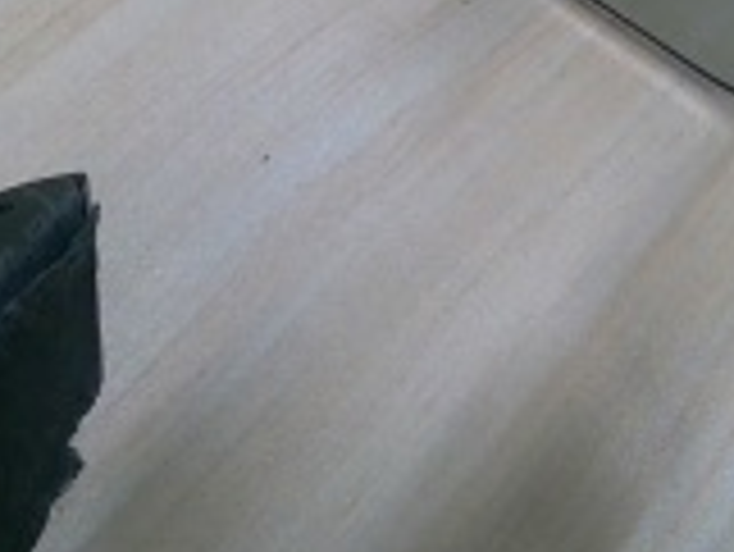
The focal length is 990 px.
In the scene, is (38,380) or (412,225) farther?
(412,225)

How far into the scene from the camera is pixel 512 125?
144 mm

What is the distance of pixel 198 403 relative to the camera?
12.4 cm

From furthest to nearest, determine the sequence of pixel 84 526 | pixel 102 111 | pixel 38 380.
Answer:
pixel 102 111 > pixel 84 526 > pixel 38 380

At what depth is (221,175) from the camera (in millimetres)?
137

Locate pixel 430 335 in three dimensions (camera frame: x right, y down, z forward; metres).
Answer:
(0.008, 0.007, 0.131)

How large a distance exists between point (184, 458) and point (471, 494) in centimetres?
3.5

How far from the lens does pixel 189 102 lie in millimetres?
141

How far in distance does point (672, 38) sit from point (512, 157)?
0.105 feet

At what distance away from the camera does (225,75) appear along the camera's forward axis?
0.469ft

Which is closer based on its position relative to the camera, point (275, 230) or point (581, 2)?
point (275, 230)

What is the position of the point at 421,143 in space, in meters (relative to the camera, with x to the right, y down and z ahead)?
(0.008, -0.019, 0.142)

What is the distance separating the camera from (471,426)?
127mm

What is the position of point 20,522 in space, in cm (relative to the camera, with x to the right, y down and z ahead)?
(-2.7, 1.9, 7.9)

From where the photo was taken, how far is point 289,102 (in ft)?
0.467

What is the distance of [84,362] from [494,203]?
0.226 ft

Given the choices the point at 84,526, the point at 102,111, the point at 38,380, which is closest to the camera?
the point at 38,380

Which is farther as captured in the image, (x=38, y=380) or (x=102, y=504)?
(x=102, y=504)

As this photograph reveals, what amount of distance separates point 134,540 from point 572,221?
0.232 ft

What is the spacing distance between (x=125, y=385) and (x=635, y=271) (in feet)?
0.228

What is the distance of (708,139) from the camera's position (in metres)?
0.147

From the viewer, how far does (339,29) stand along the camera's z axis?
0.486 ft
